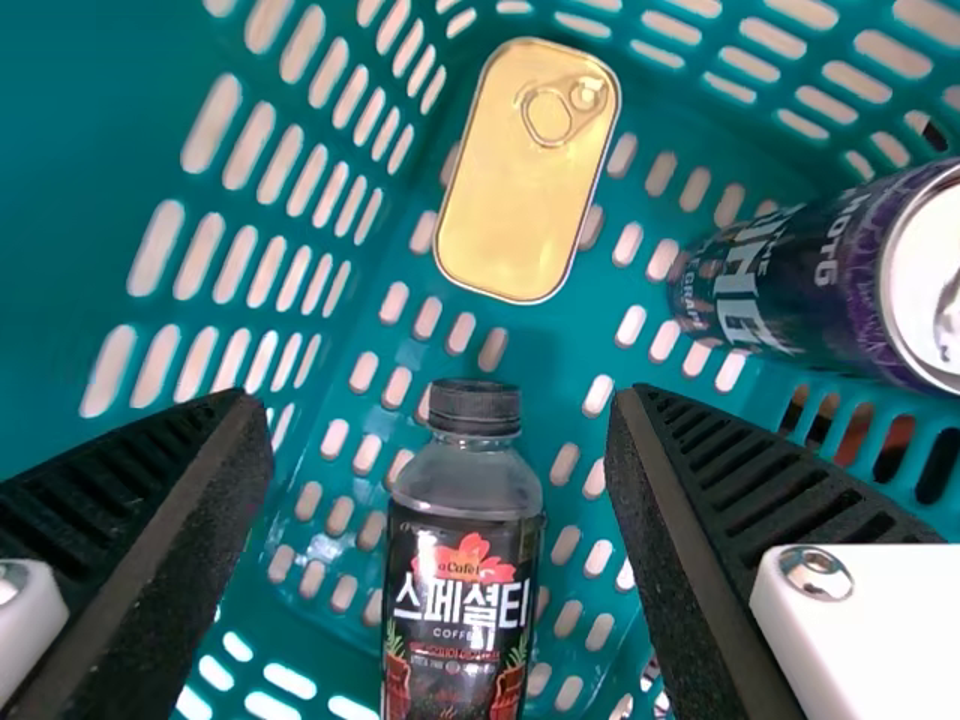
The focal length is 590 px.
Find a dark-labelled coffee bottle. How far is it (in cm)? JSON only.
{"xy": [461, 578], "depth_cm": 22.3}
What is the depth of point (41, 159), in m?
0.10
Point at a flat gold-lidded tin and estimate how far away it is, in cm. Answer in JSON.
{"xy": [528, 168], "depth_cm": 23.0}
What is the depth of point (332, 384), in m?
0.29
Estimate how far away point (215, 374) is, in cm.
19.4
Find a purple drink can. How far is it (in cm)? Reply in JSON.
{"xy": [824, 279], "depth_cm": 14.7}
